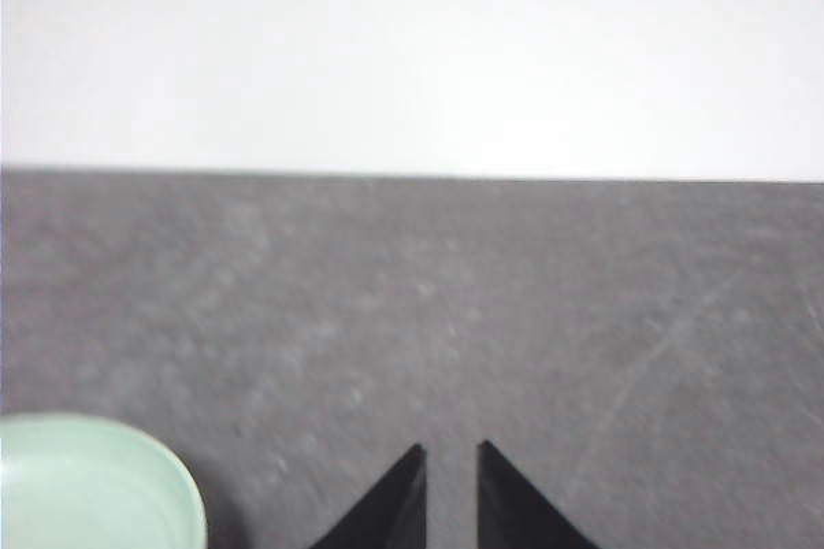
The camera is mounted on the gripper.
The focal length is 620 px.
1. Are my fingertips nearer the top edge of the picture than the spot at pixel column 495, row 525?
Yes.
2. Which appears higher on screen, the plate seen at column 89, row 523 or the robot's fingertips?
In the photo, the robot's fingertips appear higher than the plate seen at column 89, row 523.
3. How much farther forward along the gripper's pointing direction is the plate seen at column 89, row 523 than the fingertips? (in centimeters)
About 12.3 centimeters, forward only.
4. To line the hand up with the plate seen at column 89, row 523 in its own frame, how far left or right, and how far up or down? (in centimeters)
The gripper should go 16.3 centimeters left and 11.6 centimeters down.
